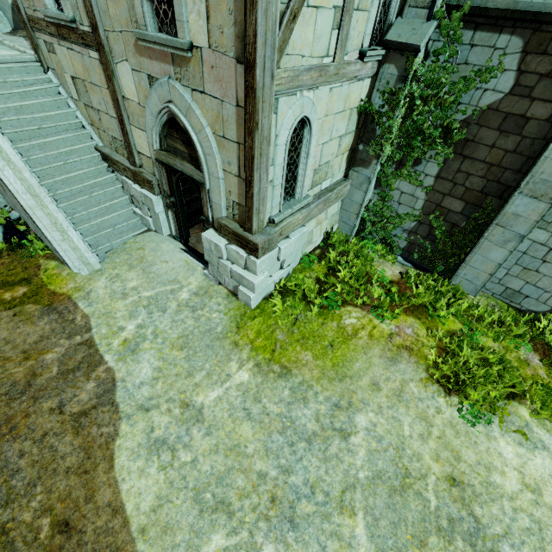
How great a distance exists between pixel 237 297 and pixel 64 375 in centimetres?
381

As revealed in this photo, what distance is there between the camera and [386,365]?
230 inches

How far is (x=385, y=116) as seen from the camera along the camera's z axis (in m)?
6.53

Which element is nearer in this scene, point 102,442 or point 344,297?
point 102,442

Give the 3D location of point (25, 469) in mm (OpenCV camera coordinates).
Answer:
(-3901, 3015, 4297)

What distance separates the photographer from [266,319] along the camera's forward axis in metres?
6.55

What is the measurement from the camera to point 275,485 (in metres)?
4.40

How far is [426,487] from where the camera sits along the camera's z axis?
4523mm

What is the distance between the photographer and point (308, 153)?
590 cm

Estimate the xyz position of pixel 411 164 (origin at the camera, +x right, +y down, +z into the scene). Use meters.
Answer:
(3.53, -2.90, 7.18)

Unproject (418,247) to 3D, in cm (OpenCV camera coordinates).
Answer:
(418, -85, 809)

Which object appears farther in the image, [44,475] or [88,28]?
[88,28]

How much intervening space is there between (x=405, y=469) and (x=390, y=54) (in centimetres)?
829

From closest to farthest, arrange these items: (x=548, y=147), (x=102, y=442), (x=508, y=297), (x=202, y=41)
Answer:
(x=202, y=41) < (x=102, y=442) < (x=548, y=147) < (x=508, y=297)

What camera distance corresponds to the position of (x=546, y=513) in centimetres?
424

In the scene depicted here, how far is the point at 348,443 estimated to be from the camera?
4.90 meters

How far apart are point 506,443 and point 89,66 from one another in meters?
11.8

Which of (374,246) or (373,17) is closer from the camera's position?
(373,17)

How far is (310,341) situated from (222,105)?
490 cm

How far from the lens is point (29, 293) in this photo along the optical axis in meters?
6.67

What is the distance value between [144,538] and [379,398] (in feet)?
14.4

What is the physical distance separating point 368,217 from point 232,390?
624 cm

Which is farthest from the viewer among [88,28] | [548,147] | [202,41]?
[88,28]
